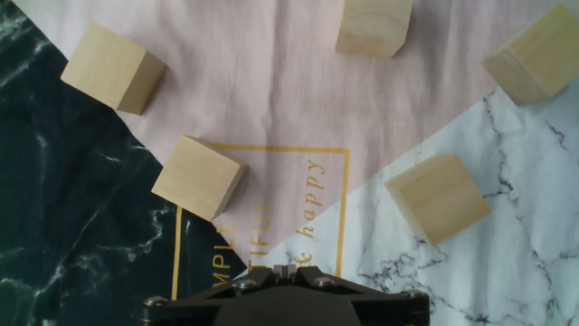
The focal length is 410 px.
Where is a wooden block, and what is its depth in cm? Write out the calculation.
Pixel: (113, 71)
Edges: (98, 100), (129, 41)
Apparent size = √((129 − 98)² + (100 − 41)²) = 67 px
True size ≈ 6.0 cm
Depth = focal length × true size ÷ apparent size = 410 × 6.0 ÷ 67 = 36.7 cm
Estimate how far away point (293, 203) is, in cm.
42.3
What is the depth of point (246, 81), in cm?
42.2
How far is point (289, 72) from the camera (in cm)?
42.2
